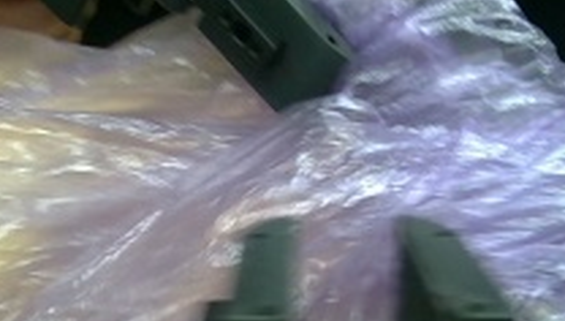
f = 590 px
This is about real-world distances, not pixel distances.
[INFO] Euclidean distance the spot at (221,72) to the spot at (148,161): 3.1 centimeters
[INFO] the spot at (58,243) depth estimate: 12.0 centimeters
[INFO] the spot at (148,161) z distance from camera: 13.3 centimeters
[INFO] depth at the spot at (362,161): 11.3 centimeters
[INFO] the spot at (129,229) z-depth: 12.0 centimeters
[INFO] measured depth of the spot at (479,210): 10.2 centimeters
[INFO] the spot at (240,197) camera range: 11.7 centimeters
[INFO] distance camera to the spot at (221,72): 15.0 centimeters
